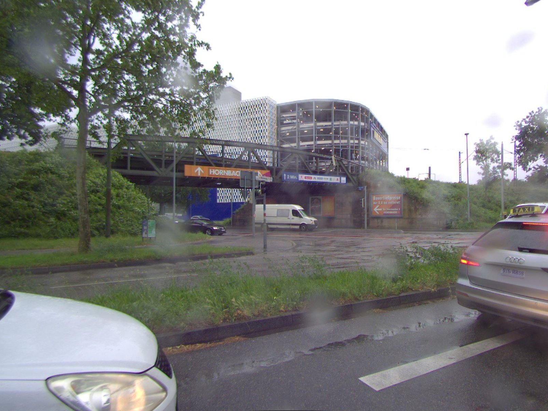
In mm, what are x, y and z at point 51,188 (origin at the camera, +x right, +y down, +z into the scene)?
(-14778, -1096, 23282)

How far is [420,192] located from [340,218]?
397 inches

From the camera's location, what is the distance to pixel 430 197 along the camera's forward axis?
3861cm

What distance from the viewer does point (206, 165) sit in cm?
3342

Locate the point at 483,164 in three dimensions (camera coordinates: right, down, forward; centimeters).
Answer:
(2968, -558, 4617)

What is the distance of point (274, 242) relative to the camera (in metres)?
17.8

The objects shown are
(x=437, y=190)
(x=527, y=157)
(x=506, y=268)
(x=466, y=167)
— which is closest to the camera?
(x=506, y=268)

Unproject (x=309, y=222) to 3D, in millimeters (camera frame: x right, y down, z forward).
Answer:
(3501, 1573, 32475)

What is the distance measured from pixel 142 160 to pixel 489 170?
44.2 meters

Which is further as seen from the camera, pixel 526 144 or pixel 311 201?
pixel 526 144

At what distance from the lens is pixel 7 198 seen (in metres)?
21.6

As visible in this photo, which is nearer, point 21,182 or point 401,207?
point 21,182

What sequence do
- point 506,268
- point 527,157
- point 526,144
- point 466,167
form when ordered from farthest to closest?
point 526,144 → point 527,157 → point 466,167 → point 506,268

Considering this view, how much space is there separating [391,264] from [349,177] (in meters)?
35.9

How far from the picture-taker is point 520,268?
357 cm

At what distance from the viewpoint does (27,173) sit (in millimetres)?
24055

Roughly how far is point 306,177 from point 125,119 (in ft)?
86.6

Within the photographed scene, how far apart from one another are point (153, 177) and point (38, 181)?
12290 mm

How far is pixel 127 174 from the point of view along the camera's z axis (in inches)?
1288

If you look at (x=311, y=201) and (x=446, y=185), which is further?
(x=446, y=185)

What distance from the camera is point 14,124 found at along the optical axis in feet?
57.5

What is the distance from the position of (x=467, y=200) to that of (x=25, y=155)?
45.7 metres

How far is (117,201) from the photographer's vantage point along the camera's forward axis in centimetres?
2354
